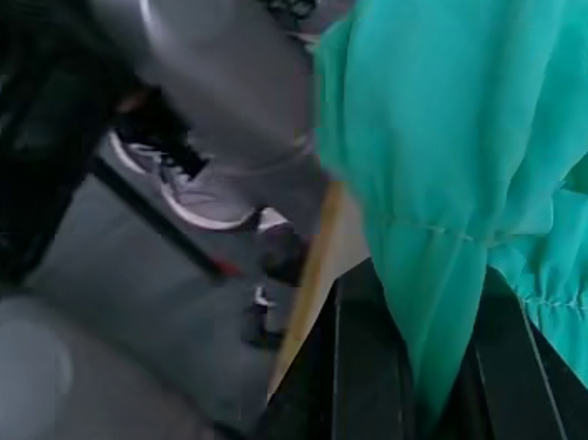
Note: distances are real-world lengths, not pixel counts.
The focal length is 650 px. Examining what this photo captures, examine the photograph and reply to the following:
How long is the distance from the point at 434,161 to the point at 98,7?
0.361 meters

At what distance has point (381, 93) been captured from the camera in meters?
0.076

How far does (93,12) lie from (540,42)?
1.184 feet

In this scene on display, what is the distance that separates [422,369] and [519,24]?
4.2 centimetres

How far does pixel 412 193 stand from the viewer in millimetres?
71

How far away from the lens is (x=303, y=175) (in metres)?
0.486

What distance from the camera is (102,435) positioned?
1.160 feet

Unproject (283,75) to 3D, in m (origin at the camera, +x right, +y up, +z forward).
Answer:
(-0.007, 0.099, 0.453)

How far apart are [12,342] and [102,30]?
0.597ft

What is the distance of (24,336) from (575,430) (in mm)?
312

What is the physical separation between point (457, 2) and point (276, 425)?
53 mm

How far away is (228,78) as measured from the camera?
16.67 inches

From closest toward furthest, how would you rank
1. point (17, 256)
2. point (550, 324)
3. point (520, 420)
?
point (520, 420)
point (550, 324)
point (17, 256)

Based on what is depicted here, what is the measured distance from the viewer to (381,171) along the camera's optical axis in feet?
0.243

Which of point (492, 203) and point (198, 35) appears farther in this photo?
point (198, 35)

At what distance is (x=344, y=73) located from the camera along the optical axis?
8.1 centimetres

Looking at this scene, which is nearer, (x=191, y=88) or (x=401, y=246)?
(x=401, y=246)

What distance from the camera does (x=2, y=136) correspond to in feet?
1.164

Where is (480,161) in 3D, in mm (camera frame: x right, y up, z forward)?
(21, 6, 70)

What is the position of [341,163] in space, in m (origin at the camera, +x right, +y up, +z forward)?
(0.006, 0.007, 0.079)

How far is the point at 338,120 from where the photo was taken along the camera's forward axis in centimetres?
8.1

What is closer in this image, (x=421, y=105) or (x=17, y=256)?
(x=421, y=105)

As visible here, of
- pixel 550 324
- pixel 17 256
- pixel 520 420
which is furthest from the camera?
pixel 17 256
